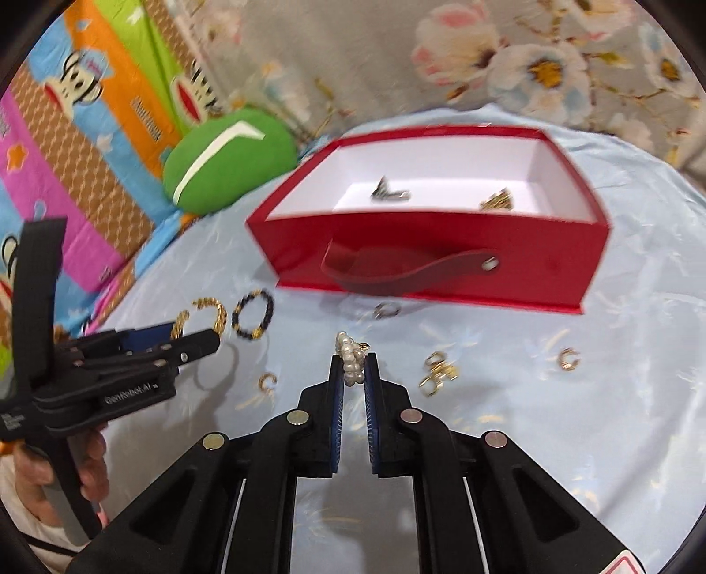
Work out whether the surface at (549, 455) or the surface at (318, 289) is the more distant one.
The surface at (318, 289).
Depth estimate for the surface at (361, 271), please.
23.3 cm.
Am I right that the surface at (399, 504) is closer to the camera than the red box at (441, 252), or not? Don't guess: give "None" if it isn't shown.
Yep.
